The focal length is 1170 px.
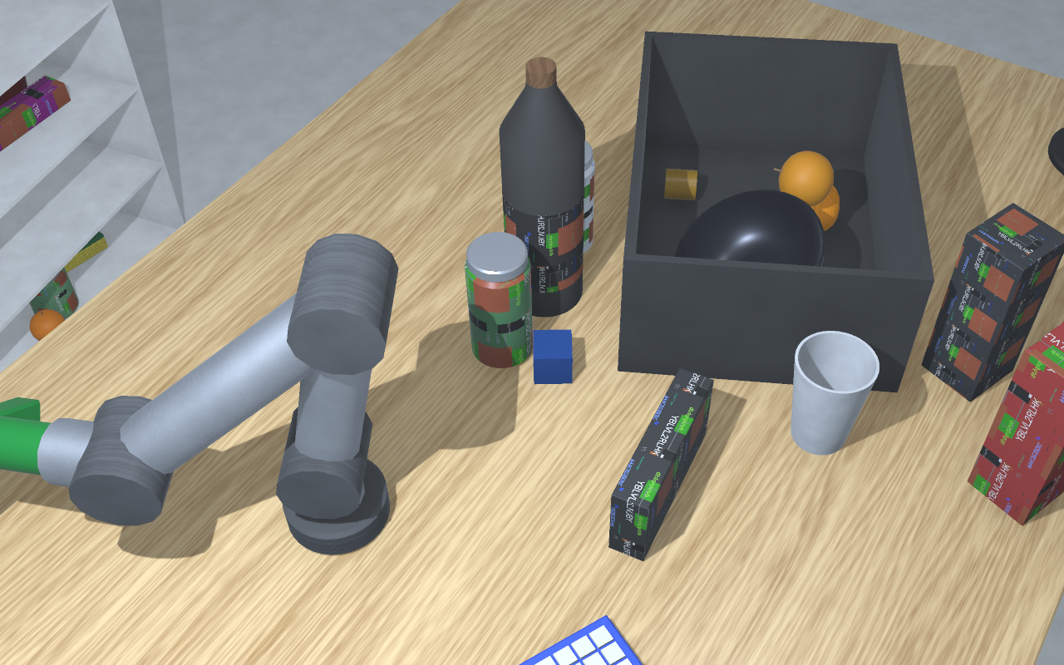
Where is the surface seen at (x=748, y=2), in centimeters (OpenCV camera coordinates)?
(32.7, -49.8, 177.1)

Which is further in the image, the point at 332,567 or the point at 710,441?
the point at 710,441

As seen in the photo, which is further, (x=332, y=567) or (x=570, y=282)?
(x=570, y=282)

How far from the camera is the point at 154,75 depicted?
2.708 metres

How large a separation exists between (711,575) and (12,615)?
65.8 cm

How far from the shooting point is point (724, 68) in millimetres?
1441

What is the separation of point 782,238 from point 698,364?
0.201m

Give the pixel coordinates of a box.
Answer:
[992, 300]

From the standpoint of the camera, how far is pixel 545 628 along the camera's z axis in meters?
1.078

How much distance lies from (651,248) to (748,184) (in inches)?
6.84

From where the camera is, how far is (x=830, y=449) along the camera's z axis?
1195mm

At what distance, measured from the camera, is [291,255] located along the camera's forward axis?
141.9 centimetres

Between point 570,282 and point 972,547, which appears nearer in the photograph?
point 972,547

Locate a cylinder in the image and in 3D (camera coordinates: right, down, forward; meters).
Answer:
(681, 184), at (0.183, -0.182, 1.441)

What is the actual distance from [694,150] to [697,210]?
117 millimetres

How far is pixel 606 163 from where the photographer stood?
4.999 feet

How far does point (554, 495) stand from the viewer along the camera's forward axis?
1.176 m

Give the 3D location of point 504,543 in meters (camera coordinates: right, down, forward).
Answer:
(-0.027, 0.205, 1.140)

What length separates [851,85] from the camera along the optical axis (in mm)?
1437
